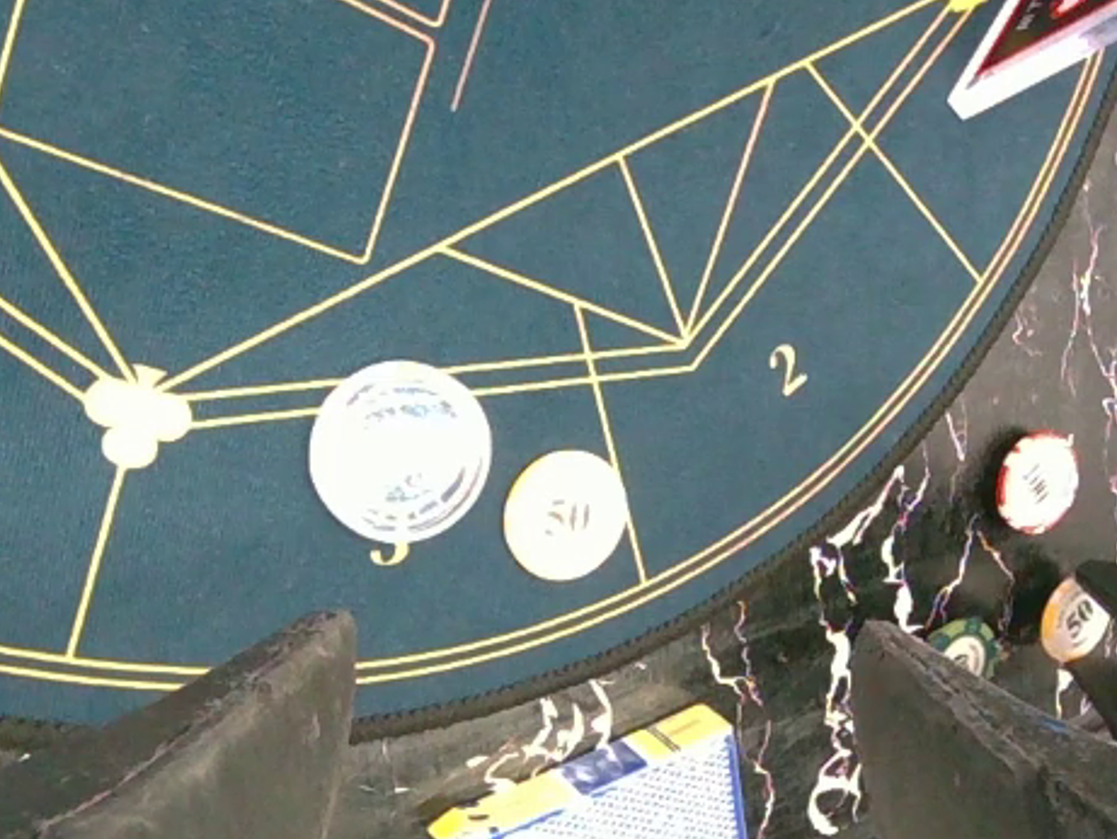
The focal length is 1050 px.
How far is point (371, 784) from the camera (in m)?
0.319
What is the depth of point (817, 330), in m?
0.352
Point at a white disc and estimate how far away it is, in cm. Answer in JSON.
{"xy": [565, 503], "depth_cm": 32.0}
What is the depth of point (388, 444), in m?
0.289
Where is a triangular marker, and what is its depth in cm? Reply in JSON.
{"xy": [1084, 3], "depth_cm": 33.7}
